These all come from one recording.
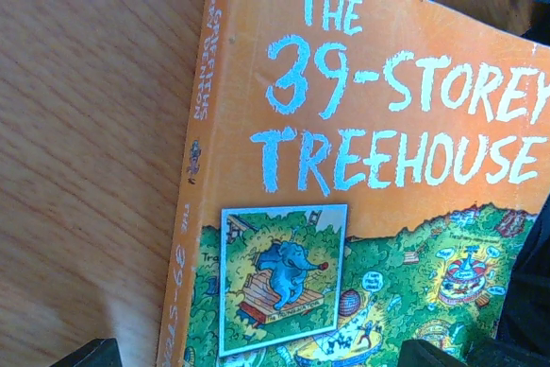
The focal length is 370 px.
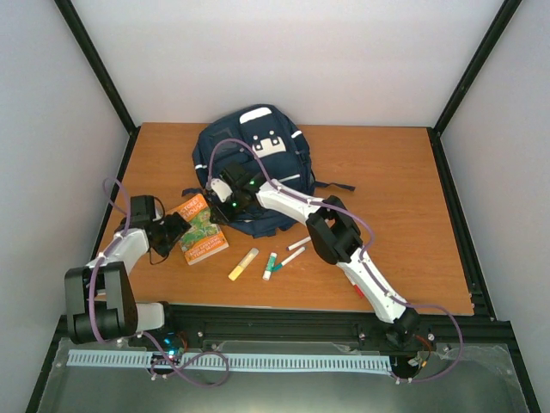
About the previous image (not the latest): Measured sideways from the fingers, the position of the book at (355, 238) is 2.7cm to the right.
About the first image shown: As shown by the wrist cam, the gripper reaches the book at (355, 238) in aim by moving up.
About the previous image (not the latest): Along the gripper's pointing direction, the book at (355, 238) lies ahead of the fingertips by 2.3cm.
